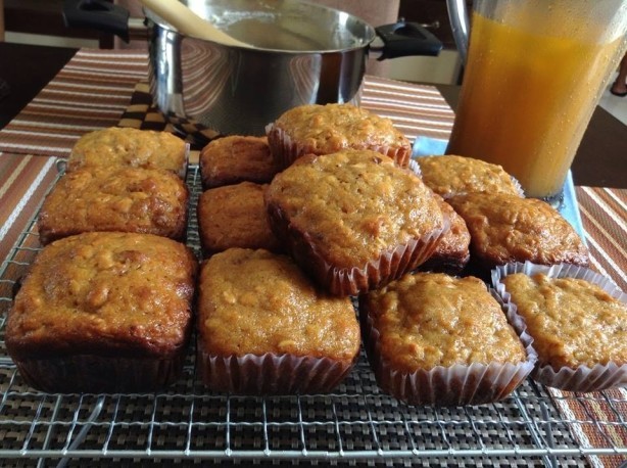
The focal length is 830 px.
Please identify which of point column 208, row 90 and the white paper baking cup at column 447, row 377 is nearest the camera.
A: the white paper baking cup at column 447, row 377
B: point column 208, row 90
=> A
Along the viewing direction, how far away is point column 577, row 97?
A: 21.5 centimeters
B: 11.2 centimeters
C: 41.2 centimeters
D: 79.0 centimeters
=> C
Which has the larger distance to the camera, point column 561, row 75 or the square muffin at column 103, row 314?
A: the square muffin at column 103, row 314
B: point column 561, row 75
=> B
